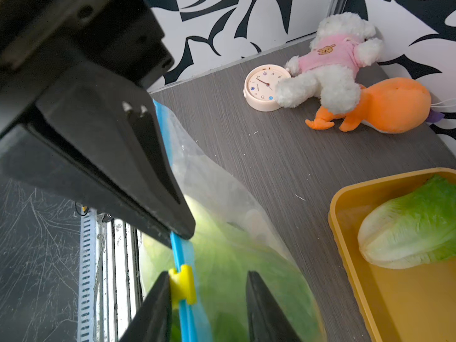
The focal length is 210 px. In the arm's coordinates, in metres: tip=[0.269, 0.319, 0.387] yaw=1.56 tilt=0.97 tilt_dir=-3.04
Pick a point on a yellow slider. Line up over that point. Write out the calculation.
Yellow slider: pixel (183, 285)
Going straight down, the gripper lands at: (245, 283)
Gap right in the picture ≈ -0.012 m
Gap up in the picture ≈ -0.002 m
Picture right, in the arm's axes = (cos(yaw), sin(yaw)) = (cos(1.56), sin(1.56)) = (0.011, 1.000)
Picture up, in the arm's axes = (-sin(yaw), cos(yaw)) = (-1.000, 0.011)
Move = gap right * picture right + gap up * picture up = -0.012 * (0.011, 1.000) + (-0.002) * (-1.000, 0.011) = (0.002, -0.012) m
Target = tip + move = (0.269, 0.319) + (0.002, -0.012) = (0.271, 0.307) m
Distance to move = sqrt(0.002^2 + (-0.012)^2) = 0.012 m
Already lined up (within 0.02 m)? 0.012 < 0.02, so yes
